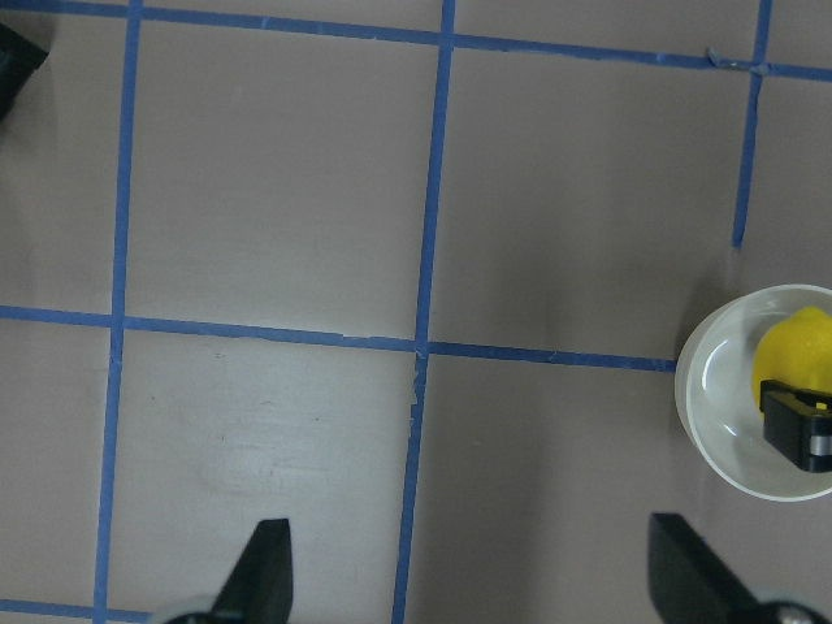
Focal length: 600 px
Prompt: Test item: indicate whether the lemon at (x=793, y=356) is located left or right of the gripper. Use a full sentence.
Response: To bring the tool in line with the lemon at (x=793, y=356), nudge it right.

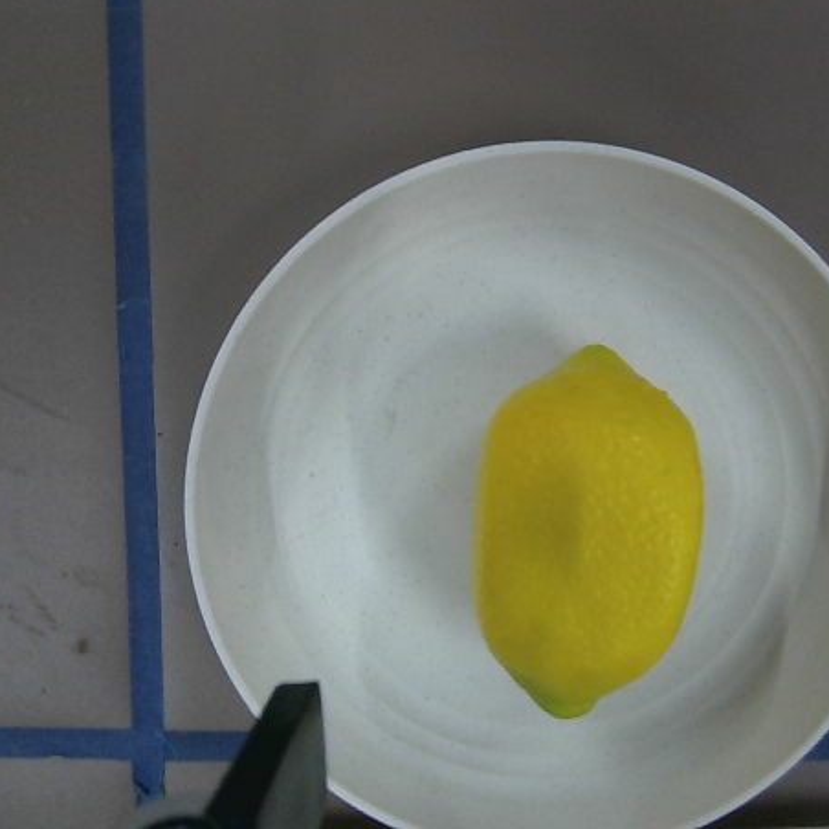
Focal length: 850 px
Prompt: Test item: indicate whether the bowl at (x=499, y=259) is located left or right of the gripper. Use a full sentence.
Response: To bring the tool in line with the bowl at (x=499, y=259), nudge it left.

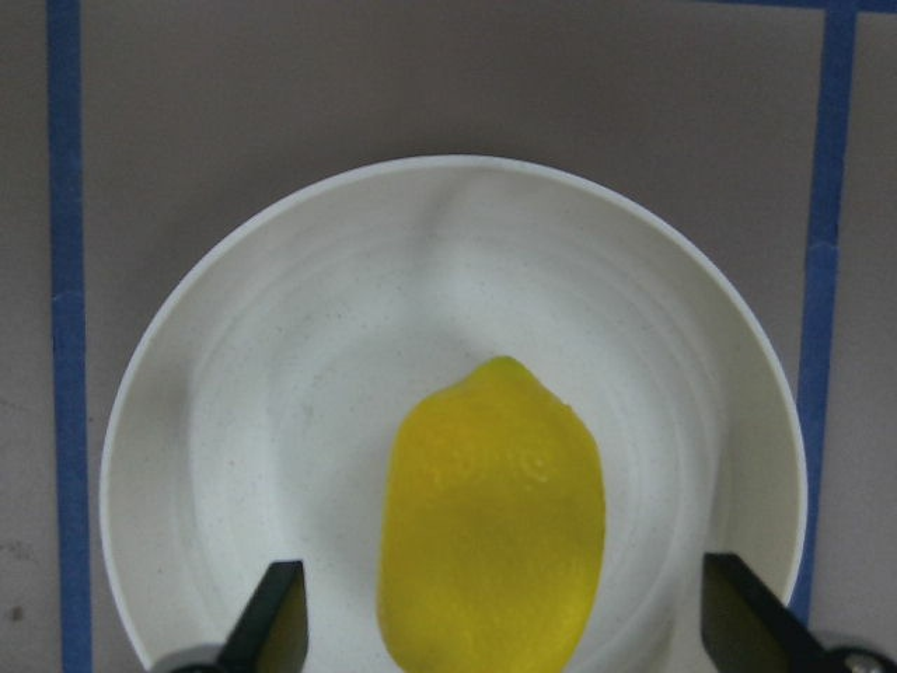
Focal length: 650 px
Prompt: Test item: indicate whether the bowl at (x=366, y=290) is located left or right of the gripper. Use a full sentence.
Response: To bring the tool in line with the bowl at (x=366, y=290), nudge it left.

